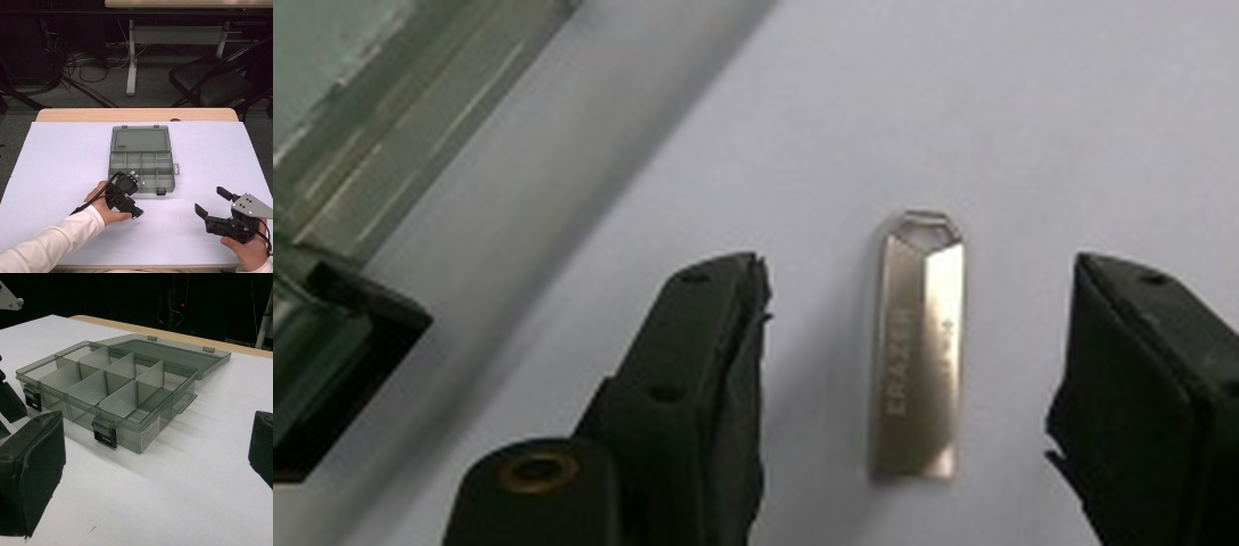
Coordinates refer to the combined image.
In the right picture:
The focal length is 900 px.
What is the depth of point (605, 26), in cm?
12.8
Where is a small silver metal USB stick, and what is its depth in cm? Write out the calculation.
Position in the image: (918, 345)
Opposite edges: (910, 479), (927, 210)
Apparent size = √((927 - 910)² + (479 - 210)²) = 270 px
Actual size ≈ 3.9 cm
Distance from the camera = focal length · actual size / apparent size = 900 · 3.9 / 270 = 13.0 cm
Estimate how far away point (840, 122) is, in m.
0.134
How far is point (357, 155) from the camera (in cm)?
9.0
